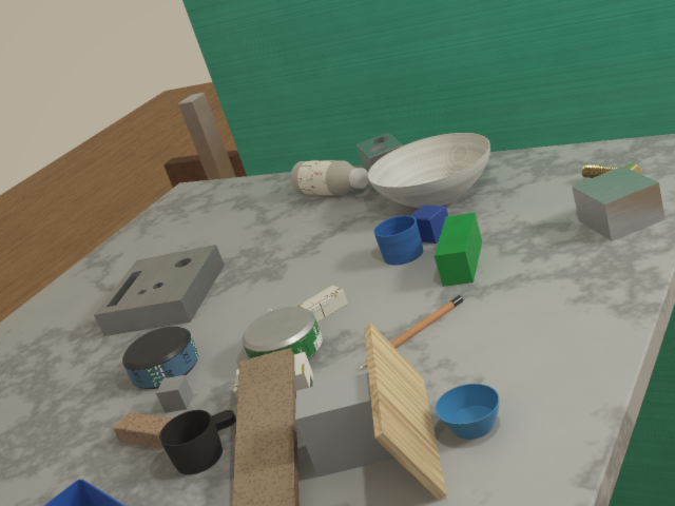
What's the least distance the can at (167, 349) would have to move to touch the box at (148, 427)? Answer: approx. 6.4 centimeters
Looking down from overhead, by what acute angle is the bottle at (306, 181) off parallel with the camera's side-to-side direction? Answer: approx. 39 degrees
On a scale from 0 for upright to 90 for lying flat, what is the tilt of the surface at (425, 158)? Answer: approx. 38 degrees
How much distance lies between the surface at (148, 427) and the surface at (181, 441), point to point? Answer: approx. 4.6 centimeters
